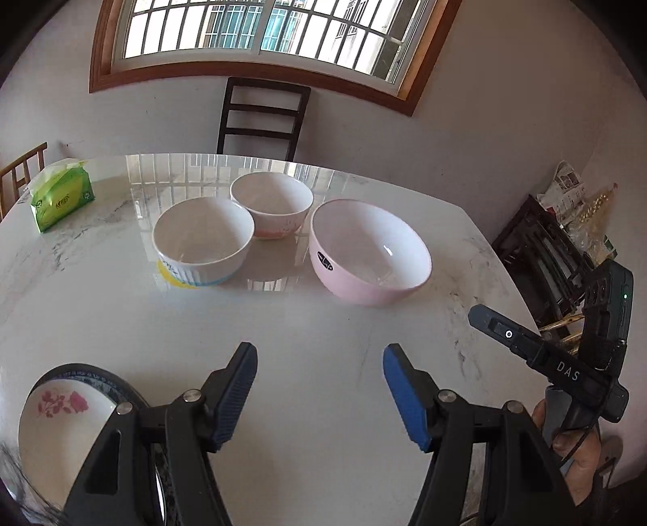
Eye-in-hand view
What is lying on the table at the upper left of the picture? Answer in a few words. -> A green and white plastic packet
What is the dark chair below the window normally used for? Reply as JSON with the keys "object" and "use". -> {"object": "chair", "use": "sitting on"}
Quick check: how far is the point at column 319, row 421 from the white bowl near column 271, row 206? No need to be exact. -> 0.30 metres
Who's farther from the camera here, the white bowl near column 271, row 206 or the point at column 319, row 421? -> The white bowl near column 271, row 206
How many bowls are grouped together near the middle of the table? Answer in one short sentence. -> There are three bowls grouped together there.
